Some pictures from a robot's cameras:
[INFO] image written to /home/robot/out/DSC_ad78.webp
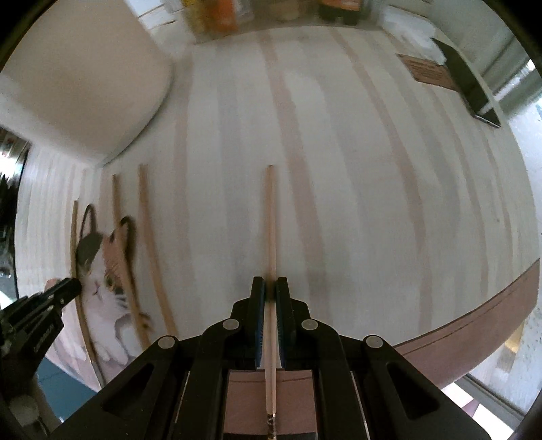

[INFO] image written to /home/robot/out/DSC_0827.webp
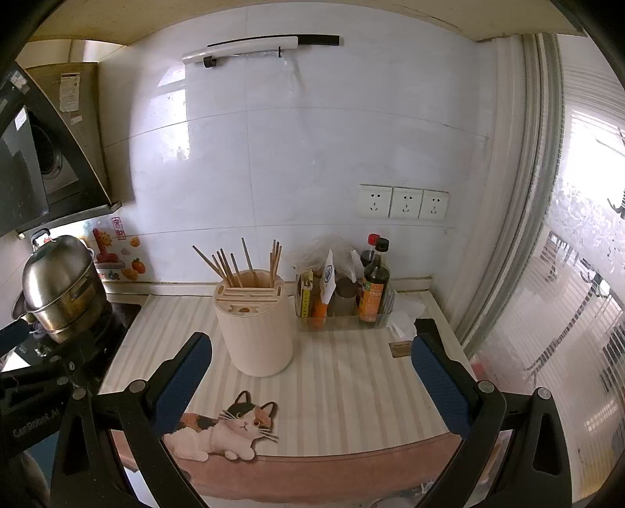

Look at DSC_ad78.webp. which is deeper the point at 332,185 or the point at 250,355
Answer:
The point at 332,185
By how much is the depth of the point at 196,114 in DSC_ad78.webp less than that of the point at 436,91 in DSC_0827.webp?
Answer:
27 centimetres
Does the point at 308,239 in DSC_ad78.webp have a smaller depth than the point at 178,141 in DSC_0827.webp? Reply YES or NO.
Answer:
YES
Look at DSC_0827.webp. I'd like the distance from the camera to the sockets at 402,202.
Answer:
About 59 centimetres
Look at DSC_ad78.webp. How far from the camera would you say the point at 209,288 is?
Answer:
About 14 centimetres
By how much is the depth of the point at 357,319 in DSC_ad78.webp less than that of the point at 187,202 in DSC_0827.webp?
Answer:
44 centimetres
